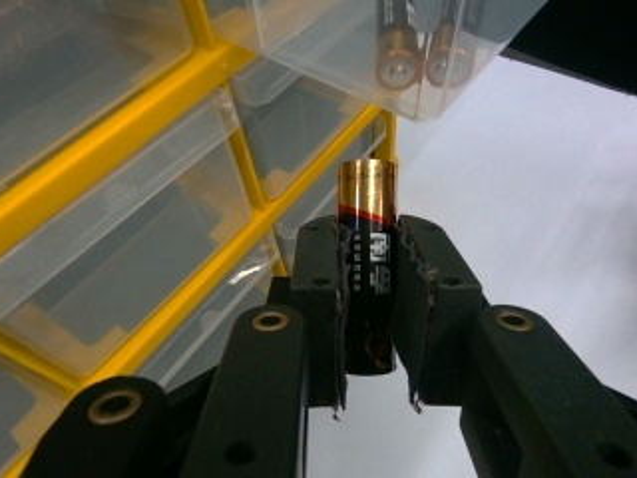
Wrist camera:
Check which of the surface at [20, 48] and the surface at [610, 98] is farther from the camera.
[A] the surface at [610, 98]
[B] the surface at [20, 48]
Answer:
A
Which is closer to where the photo was taken from, the surface at [200, 206] or the surface at [452, 34]?
[A] the surface at [452, 34]
[B] the surface at [200, 206]
Answer:
A
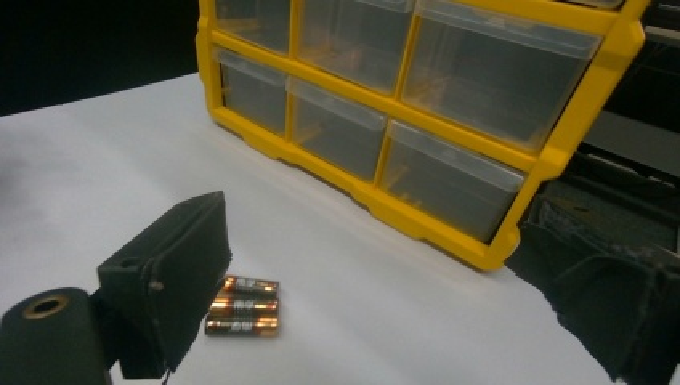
Check which of the surface at [627, 145] and the surface at [241, 355] is farther from the camera.
[A] the surface at [241, 355]
[B] the surface at [627, 145]
Answer:
B
Which is closer to where the photo was taken from, the surface at [650, 185] or the surface at [79, 259]?
[A] the surface at [79, 259]
[B] the surface at [650, 185]
Answer:
A
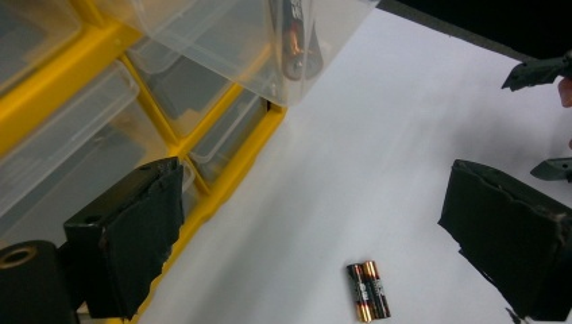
Check which of the surface at [16, 18] and the surface at [529, 153] is farther from the camera.
[A] the surface at [529, 153]
[B] the surface at [16, 18]
Answer:
A
Which is closer to where the photo was taken from, the surface at [507, 278] or the surface at [409, 196]?
[A] the surface at [507, 278]
[B] the surface at [409, 196]
Answer:
A
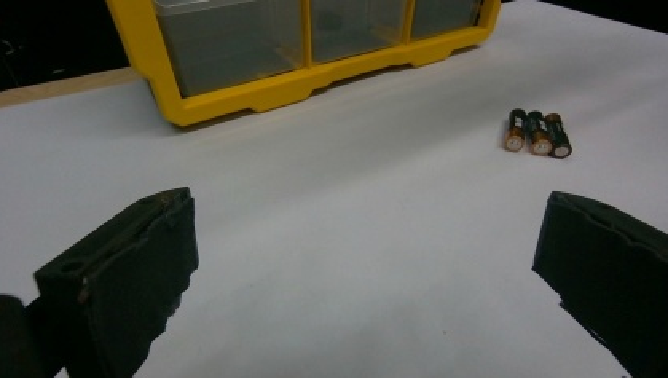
Which is closer to where the photo was taken from, the surface at [582, 141] or the surface at [214, 292]?
[A] the surface at [214, 292]
[B] the surface at [582, 141]
Answer:
A
